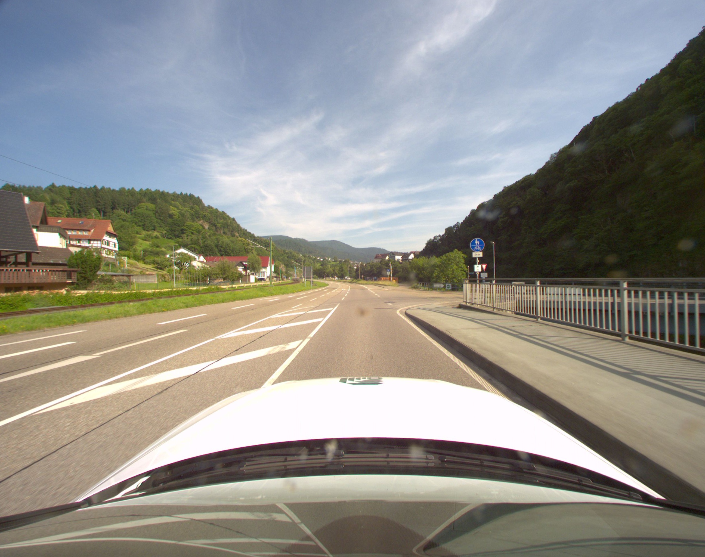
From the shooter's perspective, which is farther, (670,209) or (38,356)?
(670,209)

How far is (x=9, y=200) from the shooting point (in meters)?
22.9

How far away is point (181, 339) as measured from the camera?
7209 mm

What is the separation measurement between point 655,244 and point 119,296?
106 metres

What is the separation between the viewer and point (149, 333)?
317 inches

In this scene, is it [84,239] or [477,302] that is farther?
[84,239]

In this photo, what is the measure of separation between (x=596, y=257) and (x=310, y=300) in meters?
90.0

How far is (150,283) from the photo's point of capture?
51.4 metres

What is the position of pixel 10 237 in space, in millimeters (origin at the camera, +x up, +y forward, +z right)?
(3144, 21041, -27696)

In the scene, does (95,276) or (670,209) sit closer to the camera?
(95,276)

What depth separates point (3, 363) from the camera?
16.8ft

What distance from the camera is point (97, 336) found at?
7845 mm

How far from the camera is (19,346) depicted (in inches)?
256

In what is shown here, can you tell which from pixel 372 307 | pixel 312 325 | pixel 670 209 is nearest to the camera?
pixel 312 325

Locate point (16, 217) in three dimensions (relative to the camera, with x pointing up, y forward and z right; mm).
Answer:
(4988, 22395, -28910)

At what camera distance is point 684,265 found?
57.6m

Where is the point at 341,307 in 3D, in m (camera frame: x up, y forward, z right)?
(-1.69, 14.79, -0.90)

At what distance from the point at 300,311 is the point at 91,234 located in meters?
92.9

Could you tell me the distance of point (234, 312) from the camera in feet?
44.1

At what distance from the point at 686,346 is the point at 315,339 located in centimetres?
676

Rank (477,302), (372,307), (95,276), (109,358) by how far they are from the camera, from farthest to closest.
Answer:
(95,276)
(372,307)
(477,302)
(109,358)

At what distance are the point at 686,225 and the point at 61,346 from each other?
102 metres

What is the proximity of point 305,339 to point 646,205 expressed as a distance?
105m
